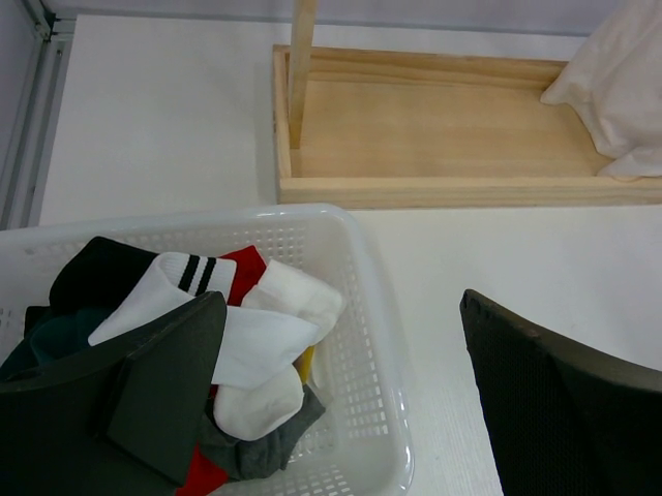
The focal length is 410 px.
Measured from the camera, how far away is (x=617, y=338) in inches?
19.45

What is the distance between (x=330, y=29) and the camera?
2.186 feet

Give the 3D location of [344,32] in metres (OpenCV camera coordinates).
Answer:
(0.014, -0.360, 0.667)

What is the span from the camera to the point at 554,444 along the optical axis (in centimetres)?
8.1

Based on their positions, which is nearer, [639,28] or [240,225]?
[240,225]

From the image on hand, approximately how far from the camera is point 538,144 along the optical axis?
2.006 ft

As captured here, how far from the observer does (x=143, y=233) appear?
36.0cm

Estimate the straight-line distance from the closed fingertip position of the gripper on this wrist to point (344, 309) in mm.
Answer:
242

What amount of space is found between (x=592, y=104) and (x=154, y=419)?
723 mm

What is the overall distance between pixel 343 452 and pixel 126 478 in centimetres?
33.4

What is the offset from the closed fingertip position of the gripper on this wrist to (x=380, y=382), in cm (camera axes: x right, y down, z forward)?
(3.5, 9.2, 18.3)

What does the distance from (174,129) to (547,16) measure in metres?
0.696

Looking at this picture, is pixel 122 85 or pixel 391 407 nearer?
pixel 391 407

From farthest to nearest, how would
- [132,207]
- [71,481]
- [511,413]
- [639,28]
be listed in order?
1. [639,28]
2. [132,207]
3. [511,413]
4. [71,481]

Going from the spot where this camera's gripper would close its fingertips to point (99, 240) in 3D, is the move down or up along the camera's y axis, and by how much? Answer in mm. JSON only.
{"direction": "up", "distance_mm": 26}

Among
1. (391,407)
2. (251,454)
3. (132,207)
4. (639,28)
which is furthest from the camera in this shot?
(639,28)

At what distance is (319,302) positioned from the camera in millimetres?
368

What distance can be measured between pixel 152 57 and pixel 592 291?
688mm

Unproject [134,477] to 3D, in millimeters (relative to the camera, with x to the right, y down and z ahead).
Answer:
(-45, 51, 89)

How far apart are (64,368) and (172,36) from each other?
656mm

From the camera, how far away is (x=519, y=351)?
0.097 meters

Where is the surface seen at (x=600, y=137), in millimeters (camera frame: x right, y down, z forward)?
(406, -170, 614)

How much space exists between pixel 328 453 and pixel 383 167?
35.5 centimetres

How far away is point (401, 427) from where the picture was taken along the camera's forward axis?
317 millimetres

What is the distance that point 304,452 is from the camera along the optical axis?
38.9cm

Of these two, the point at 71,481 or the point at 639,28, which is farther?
the point at 639,28

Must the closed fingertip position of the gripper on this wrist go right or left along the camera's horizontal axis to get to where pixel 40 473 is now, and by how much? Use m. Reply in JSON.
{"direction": "left", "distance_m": 0.050}
